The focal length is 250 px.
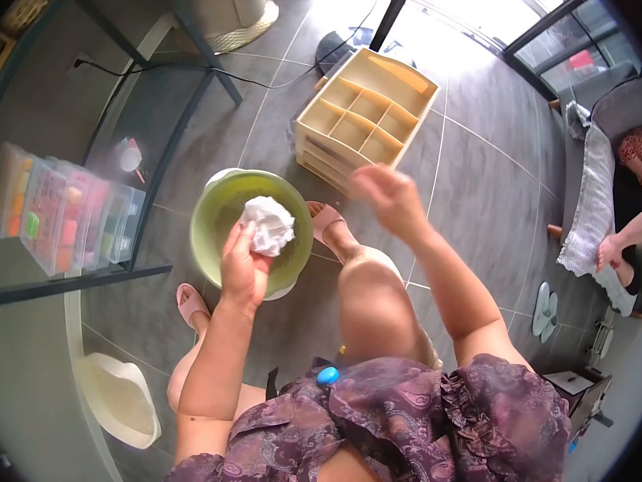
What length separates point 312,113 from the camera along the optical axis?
42.9 cm

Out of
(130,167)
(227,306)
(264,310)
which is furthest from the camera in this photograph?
(264,310)

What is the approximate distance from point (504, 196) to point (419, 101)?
0.582 meters

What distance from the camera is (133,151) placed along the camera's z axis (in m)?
0.425

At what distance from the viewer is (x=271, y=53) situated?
0.650 m

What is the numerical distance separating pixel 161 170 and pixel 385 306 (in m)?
0.537

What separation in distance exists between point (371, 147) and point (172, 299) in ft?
2.354

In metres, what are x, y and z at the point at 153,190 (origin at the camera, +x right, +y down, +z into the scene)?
(-0.387, -0.119, 0.471)

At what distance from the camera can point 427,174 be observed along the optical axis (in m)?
0.723

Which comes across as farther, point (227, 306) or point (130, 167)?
point (130, 167)

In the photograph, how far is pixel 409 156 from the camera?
71.8 centimetres

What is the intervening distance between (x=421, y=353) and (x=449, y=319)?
7.2cm

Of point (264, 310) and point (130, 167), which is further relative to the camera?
point (264, 310)

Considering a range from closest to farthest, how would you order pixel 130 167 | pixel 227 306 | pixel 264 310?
1. pixel 227 306
2. pixel 130 167
3. pixel 264 310

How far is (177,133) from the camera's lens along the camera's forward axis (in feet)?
1.515

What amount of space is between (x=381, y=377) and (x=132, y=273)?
60.2 centimetres

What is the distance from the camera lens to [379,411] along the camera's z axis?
0.624ft

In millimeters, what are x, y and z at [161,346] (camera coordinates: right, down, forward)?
(-547, 366, 670)

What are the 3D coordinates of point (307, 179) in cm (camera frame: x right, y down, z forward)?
(-3.9, -18.1, 71.3)

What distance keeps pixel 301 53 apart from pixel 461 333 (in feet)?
2.869

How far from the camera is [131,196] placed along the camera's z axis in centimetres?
40.9

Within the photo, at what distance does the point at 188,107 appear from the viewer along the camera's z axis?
17.72 inches
